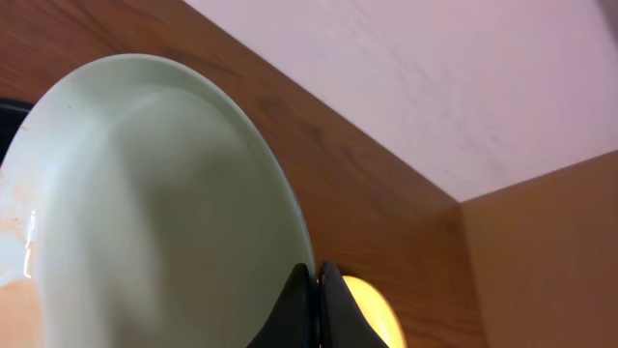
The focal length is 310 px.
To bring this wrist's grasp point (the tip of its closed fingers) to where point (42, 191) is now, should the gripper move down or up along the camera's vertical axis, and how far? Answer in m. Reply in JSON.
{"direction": "up", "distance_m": 0.026}

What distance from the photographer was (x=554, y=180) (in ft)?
2.10

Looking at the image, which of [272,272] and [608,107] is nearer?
[272,272]

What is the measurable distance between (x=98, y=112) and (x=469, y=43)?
0.48 m

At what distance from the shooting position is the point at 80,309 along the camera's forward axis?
0.14 m

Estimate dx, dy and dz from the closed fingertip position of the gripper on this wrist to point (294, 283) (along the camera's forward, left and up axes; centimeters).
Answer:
(-1.7, 0.3, 0.7)

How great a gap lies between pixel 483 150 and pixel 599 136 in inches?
7.48

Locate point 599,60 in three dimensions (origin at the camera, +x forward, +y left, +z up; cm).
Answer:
(44.9, -42.3, 16.2)

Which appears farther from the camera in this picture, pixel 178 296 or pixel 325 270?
pixel 178 296

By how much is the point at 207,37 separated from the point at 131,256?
0.38 m

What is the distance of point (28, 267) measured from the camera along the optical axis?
14.6 centimetres

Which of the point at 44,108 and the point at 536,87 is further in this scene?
the point at 536,87

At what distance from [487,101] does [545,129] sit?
138mm

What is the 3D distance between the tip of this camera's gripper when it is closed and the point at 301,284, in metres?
0.02

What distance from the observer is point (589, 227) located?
56.2cm

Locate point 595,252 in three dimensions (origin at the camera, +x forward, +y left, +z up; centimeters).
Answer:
(54.0, -50.3, -13.9)

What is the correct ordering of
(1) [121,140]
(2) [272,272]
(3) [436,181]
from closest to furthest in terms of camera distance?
(2) [272,272] → (1) [121,140] → (3) [436,181]

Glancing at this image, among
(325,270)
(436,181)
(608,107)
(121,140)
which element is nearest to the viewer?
(325,270)

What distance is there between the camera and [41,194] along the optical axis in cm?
14.6

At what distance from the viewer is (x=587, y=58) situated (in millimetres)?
448

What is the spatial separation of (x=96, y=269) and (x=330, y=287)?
127 millimetres

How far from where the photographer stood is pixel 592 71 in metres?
0.46

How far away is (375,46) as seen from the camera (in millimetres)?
462

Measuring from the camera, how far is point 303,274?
0.08 metres

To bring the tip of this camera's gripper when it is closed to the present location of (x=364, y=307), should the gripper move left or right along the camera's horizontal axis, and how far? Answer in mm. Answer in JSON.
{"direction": "right", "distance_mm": 73}

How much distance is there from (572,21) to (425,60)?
0.18 m

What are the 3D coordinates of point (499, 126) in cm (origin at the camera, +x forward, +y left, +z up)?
(56.8, -35.3, 8.5)
